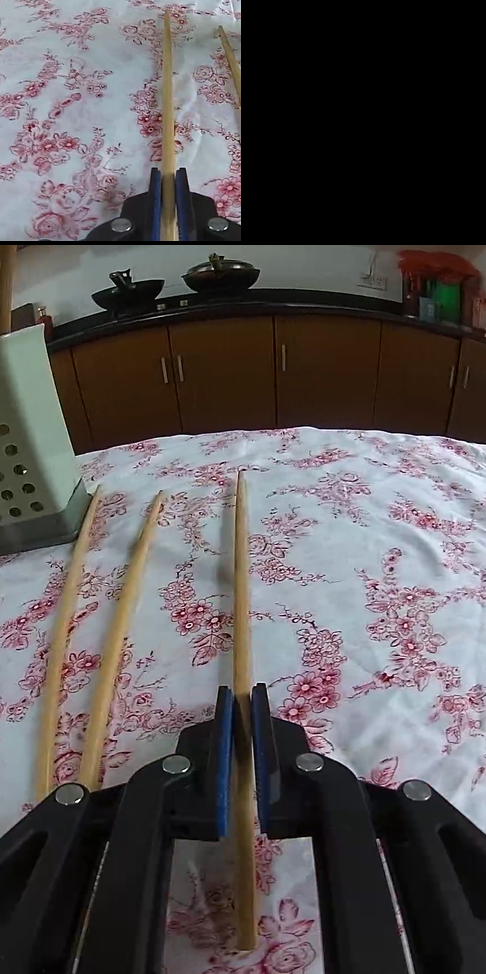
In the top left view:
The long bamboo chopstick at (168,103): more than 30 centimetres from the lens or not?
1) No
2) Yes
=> 1
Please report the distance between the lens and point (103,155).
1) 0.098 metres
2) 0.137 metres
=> 2
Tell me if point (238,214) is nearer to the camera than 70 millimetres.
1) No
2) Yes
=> 1
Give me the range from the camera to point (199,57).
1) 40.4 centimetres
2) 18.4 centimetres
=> 2
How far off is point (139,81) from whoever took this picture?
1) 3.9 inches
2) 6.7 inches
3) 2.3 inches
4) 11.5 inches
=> 2
